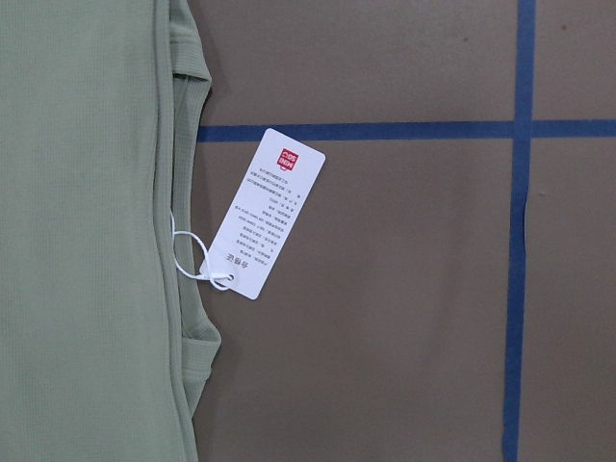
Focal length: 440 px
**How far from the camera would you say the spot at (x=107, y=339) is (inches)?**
11.0 in

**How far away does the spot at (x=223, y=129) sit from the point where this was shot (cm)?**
27.1 cm

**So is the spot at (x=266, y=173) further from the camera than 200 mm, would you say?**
Yes

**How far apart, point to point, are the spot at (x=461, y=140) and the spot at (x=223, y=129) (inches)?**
5.6 in

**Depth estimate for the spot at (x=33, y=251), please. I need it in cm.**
28.0 cm

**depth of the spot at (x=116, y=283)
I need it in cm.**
27.7 cm

